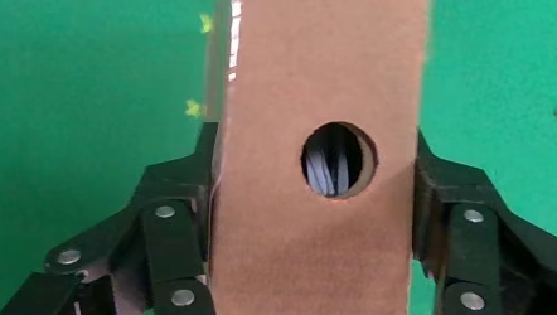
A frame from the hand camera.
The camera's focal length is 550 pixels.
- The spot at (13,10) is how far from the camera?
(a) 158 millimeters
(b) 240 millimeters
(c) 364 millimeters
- c
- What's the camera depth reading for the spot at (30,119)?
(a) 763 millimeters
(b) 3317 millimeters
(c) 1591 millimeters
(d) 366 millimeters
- d
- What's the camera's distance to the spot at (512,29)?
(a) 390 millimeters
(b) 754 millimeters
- a
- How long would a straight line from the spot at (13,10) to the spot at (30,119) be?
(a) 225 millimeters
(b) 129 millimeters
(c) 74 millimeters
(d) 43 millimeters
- c
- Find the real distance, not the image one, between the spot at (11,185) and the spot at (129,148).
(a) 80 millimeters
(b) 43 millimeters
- a
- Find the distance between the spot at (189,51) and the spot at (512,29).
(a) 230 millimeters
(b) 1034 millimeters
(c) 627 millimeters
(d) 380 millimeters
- a
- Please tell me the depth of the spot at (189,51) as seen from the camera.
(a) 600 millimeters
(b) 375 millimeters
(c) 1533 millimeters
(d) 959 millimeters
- b
